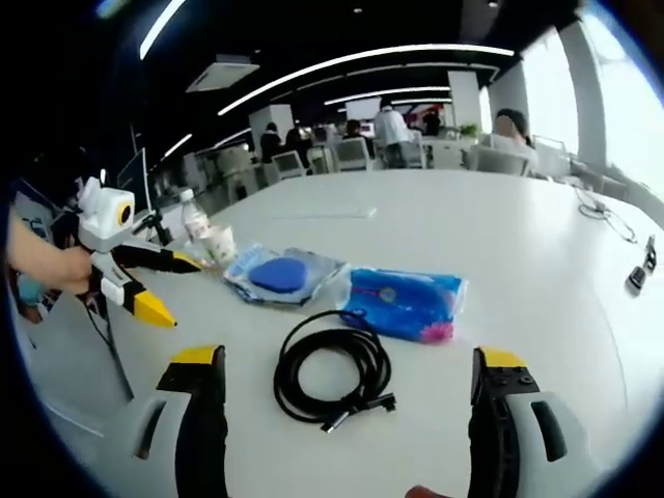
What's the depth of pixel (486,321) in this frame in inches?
8.1 in
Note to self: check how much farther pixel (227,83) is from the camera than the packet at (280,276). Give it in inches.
86.7 in
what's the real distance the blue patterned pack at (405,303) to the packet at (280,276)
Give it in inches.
7.6 in
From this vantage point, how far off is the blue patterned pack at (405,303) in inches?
9.6 in
